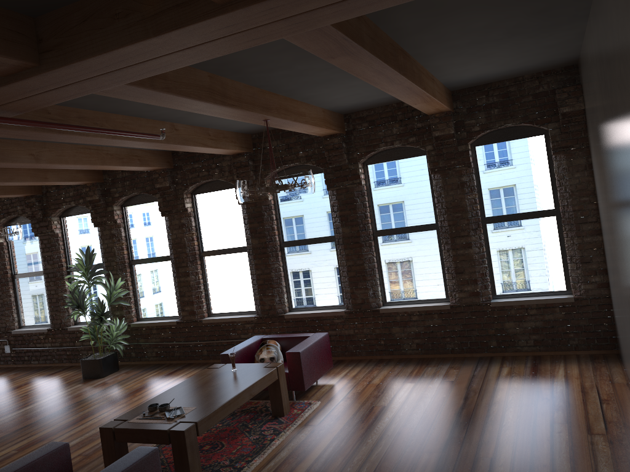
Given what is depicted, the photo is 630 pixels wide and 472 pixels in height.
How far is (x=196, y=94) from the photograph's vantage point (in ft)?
14.2

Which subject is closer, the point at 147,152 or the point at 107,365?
the point at 147,152

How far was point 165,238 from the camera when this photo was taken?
9067mm

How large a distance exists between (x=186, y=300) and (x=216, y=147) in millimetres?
2871

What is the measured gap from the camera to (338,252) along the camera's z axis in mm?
7716

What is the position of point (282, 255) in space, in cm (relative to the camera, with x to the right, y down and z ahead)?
(-48, 68, 817)

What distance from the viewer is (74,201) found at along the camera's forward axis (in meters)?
9.51

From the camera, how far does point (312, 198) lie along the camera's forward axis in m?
7.97

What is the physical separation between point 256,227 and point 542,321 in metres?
4.10

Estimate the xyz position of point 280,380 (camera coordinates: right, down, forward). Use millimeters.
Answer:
(-363, 1800, 5790)

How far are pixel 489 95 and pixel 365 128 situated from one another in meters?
1.63

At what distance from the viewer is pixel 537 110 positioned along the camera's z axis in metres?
6.49

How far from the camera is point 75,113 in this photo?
16.6ft

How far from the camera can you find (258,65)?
14.9 feet

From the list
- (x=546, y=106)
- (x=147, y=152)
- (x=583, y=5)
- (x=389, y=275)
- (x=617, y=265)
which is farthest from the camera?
(x=147, y=152)

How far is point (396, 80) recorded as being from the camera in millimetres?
4601

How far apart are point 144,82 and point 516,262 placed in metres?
5.09

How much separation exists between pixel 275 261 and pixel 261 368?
8.17ft

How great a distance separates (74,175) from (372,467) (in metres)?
6.59

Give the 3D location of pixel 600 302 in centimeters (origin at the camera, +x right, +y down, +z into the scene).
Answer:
(333, 107, 637)

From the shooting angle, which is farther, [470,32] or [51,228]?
[51,228]

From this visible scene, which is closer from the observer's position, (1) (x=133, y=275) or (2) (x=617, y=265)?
(2) (x=617, y=265)

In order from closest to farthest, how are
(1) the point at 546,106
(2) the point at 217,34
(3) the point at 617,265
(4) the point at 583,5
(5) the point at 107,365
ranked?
(2) the point at 217,34 < (4) the point at 583,5 < (3) the point at 617,265 < (1) the point at 546,106 < (5) the point at 107,365
